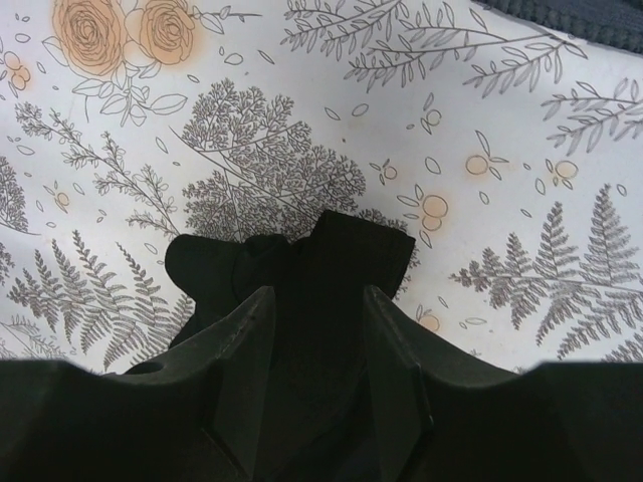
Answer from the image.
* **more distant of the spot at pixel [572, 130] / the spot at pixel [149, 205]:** The spot at pixel [149, 205]
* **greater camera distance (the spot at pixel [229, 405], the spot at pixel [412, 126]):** The spot at pixel [412, 126]
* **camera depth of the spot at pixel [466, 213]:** 17.1 cm
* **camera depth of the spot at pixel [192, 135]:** 18.8 cm
